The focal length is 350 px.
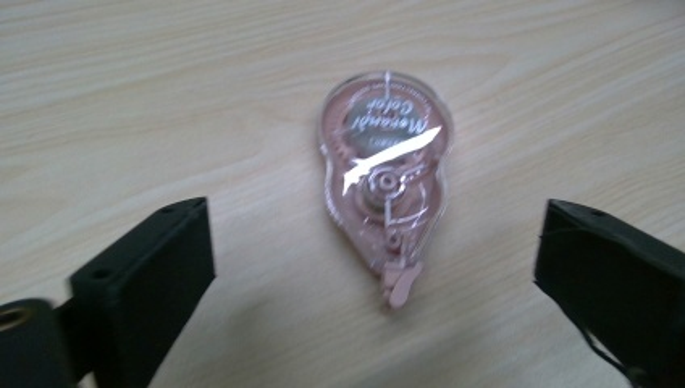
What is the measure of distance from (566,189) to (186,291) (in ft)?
0.45

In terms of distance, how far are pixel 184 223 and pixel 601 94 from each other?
0.602ft

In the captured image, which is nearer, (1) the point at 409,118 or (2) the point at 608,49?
(1) the point at 409,118

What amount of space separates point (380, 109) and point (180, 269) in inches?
3.58

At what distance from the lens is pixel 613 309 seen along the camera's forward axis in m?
0.07

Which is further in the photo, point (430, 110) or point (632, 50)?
point (632, 50)

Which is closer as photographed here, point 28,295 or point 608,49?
point 28,295

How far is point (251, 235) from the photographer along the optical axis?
0.12 meters

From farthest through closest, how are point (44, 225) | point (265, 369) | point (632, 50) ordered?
point (632, 50)
point (44, 225)
point (265, 369)

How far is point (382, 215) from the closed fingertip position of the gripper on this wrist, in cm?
0.5

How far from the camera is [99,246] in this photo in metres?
0.12

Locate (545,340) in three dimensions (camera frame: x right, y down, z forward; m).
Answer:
(0.063, 0.045, 0.108)

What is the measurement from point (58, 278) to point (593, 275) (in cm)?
15.2

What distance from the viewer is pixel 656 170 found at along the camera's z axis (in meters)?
0.14

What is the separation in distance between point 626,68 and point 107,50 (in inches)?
9.91

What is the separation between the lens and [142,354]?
6.4 cm

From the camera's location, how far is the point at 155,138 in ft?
0.47

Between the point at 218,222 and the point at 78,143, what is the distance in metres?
0.07

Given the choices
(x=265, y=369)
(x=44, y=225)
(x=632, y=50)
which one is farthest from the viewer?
(x=632, y=50)

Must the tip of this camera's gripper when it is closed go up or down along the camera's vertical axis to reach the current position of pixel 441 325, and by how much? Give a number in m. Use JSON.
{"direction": "down", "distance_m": 0.034}

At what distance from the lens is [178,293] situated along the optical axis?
0.243 ft

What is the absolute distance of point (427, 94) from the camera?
140 mm

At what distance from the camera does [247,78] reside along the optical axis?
0.525ft

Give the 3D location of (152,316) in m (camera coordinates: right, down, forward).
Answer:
(-0.036, 0.023, 0.066)

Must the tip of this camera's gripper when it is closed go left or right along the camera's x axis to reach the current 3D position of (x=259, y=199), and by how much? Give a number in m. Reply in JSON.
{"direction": "left", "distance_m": 0.040}

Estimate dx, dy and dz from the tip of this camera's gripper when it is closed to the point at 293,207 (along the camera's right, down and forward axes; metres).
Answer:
(-0.028, -0.003, 0.015)

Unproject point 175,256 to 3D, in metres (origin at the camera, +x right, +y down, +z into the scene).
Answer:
(-0.035, 0.013, 0.072)
